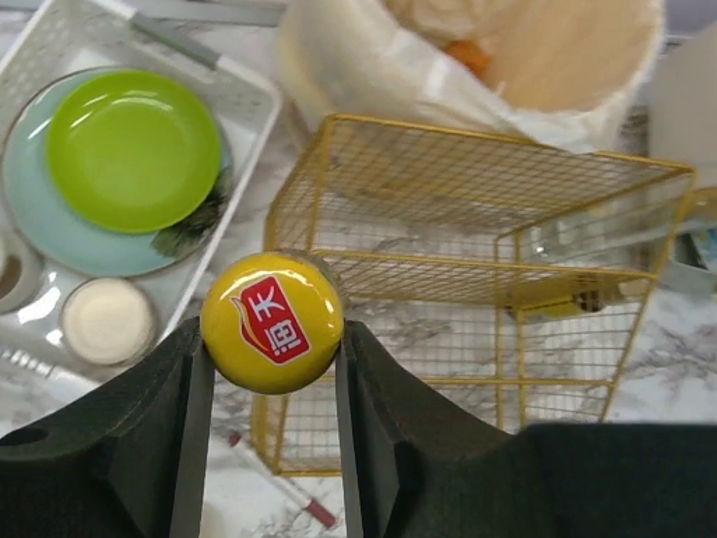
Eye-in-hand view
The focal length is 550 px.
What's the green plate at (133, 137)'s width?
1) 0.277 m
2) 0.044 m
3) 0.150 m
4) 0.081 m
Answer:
3) 0.150 m
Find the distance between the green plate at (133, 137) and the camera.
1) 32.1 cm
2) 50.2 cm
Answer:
2) 50.2 cm
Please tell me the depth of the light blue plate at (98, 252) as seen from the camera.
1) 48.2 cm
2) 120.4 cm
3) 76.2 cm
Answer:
1) 48.2 cm
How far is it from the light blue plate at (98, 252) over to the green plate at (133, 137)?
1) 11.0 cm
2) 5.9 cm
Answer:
1) 11.0 cm
